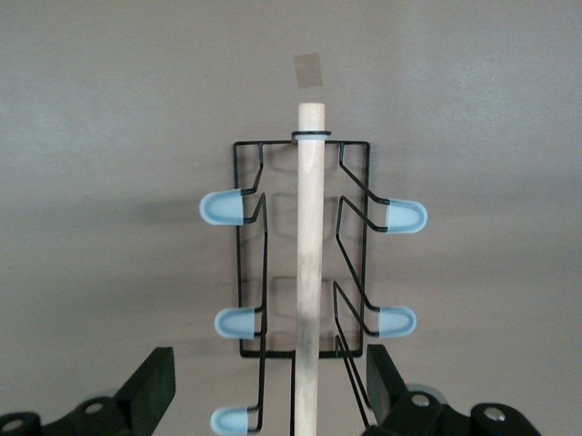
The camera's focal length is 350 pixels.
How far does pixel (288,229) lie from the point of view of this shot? 14.2 inches.
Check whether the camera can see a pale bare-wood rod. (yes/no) Yes.
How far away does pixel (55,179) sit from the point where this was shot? 13.8 inches.
